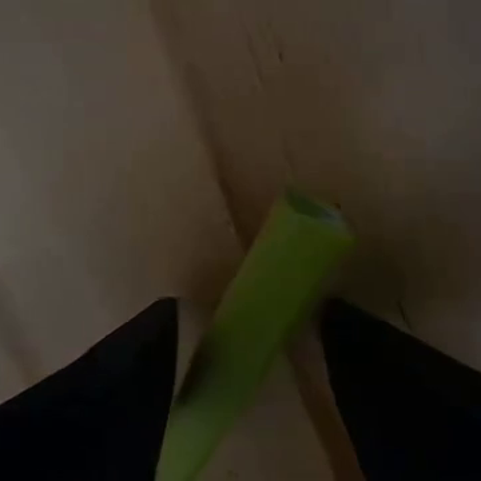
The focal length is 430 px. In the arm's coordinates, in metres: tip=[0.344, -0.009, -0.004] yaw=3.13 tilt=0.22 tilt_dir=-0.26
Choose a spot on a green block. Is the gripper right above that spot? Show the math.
Green block: pixel (261, 340)
Spot straight below the gripper: (255, 320)
Gap right in the picture ≈ 0.003 m
Gap up in the picture ≈ 0.004 m
Picture right, in the arm's axes = (cos(yaw), sin(yaw)) = (cos(3.13), sin(3.13)) = (-1.000, 0.012)
Picture up, in the arm's axes = (-sin(yaw), cos(yaw)) = (-0.012, -1.000)
Move = gap right * picture right + gap up * picture up = 0.003 * (-1.000, 0.012) + 0.004 * (-0.012, -1.000) = (-0.003, -0.004) m
New position = tip + move = (0.344, -0.009) + (-0.003, -0.004) = (0.341, -0.013) m
Distance to move = sqrt((-0.003)^2 + (-0.004)^2) = 0.005 m
Lined up (within 0.02 m)? 0.005 < 0.02, so yes
